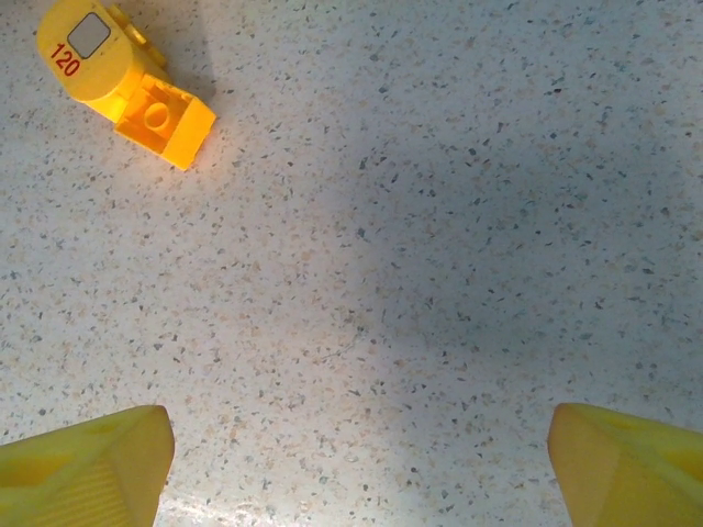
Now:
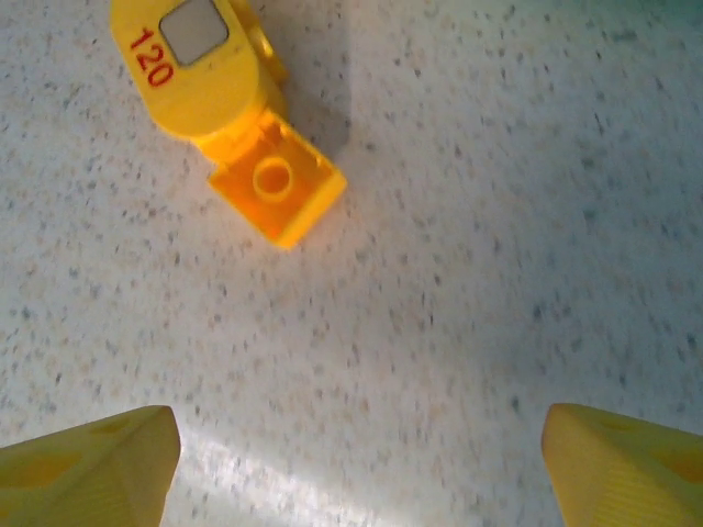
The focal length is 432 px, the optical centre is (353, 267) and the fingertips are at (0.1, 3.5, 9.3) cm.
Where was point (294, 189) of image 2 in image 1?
[171, 118]
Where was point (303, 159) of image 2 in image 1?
[174, 99]
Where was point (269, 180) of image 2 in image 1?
[155, 119]
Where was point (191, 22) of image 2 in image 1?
[86, 31]
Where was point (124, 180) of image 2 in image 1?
[71, 163]
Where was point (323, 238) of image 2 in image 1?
[209, 160]
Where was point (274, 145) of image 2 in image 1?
[156, 98]
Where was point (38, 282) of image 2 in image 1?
[20, 251]
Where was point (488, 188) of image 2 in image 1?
[311, 93]
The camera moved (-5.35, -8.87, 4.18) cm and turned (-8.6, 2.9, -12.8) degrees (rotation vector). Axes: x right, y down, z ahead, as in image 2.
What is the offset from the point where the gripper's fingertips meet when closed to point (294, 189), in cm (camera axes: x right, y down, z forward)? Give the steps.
Match in image 1: (171, 118)
Lens distortion: small
Corrected for the turn = (171, 118) rotated by (8.6, -2.9, 12.8) degrees = (179, -7)
Parallax in y = -7 - 189 = -196 px
Pixels from centre = -7 - 267 = -274 px
Depth = (focal length × move down - pixels from centre × move ahead) / parallax = (432 × (-8.87) - (-274) × 4.18) / (-196) = (-3831.84 - (-1145.32)) / (-196) = -2686.52 / (-196) = 13.7 cm
Right of the camera = (x - centre x) × depth / focal length = (294 - 353) × 13.7 / 432 = -1.9 cm
Down from the camera = (y - centre y) × depth / focal length = (189 - 267) × 13.7 / 432 = -2.5 cm
Offset = (right, down, depth) - fingertips = (-1.9, -2.5, 13.7) - (0.1, 3.5, 9.3) = (-2.0, -6.0, 4.4) cm
Between the fingers? no
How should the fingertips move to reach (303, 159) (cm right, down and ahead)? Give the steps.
Match in image 1: (174, 99)
Lens distortion: small
Corrected for the turn = (174, 99) rotated by (8.6, -2.9, 12.8) degrees = (186, -28)
Parallax in y = -28 - 159 = -187 px
Pixels from centre = -28 - 267 = -295 px
Depth = (focal length × move down - pixels from centre × move ahead) / parallax = (432 × (-8.87) - (-295) × 4.18) / (-187) = (-3831.84 - (-1233.1)) / (-187) = -2598.74 / (-187) = 13.9 cm
Right of the camera = (x - centre x) × depth / focal length = (303 - 353) × 13.9 / 432 = -1.6 cm
Down from the camera = (y - centre y) × depth / focal length = (159 - 267) × 13.9 / 432 = -3.5 cm
Offset = (right, down, depth) - fingertips = (-1.6, -3.5, 13.9) - (0.1, 3.5, 9.3) = (-1.7, -7.0, 4.6) cm
Between the fingers? no
